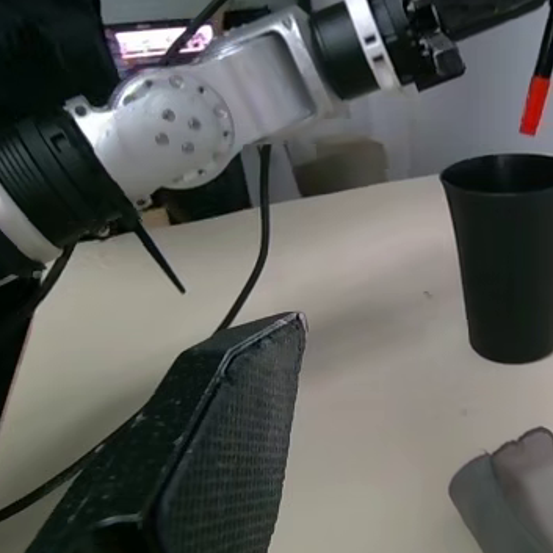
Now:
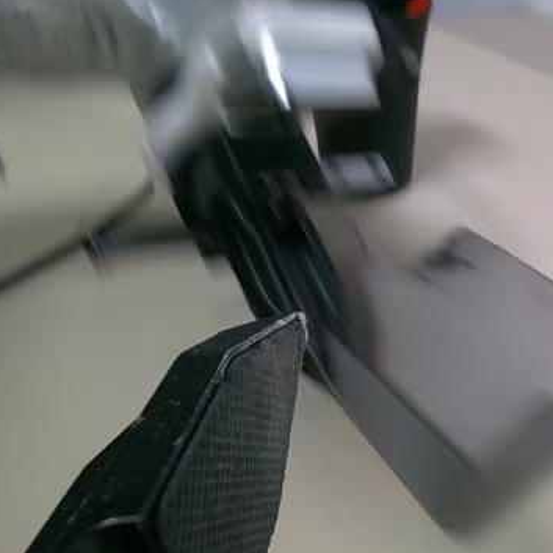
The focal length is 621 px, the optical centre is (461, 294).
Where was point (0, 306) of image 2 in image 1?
hidden
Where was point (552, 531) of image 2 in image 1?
out of view
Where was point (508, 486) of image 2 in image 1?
out of view
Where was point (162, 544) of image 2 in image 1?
on the gripper
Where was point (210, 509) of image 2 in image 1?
on the gripper
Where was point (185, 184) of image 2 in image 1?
moved
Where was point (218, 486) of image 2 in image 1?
on the gripper
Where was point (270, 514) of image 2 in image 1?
on the gripper
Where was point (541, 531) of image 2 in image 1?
out of view
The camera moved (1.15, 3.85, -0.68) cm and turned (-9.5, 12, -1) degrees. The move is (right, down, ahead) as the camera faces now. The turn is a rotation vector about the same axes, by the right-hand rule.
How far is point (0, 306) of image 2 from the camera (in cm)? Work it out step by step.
In image 1: hidden, so can't triangulate
Estimated depth ≈ 29.2 cm
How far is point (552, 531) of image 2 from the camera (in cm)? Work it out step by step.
In image 1: out of view, so can't triangulate
Estimated depth ≈ 21.4 cm
